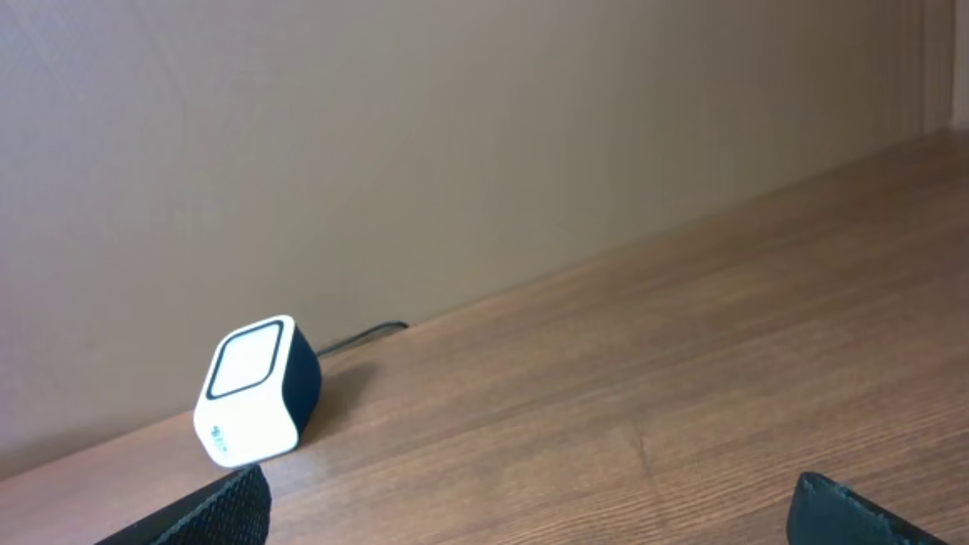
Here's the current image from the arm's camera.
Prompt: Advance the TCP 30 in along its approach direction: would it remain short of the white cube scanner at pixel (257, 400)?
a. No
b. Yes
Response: a.

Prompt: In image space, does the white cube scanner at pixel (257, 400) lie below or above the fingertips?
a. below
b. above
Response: b.

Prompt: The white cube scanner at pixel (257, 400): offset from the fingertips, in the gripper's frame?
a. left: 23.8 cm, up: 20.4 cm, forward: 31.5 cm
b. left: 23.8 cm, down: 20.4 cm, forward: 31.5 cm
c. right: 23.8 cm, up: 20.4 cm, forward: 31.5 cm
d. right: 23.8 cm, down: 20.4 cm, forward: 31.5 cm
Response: b.

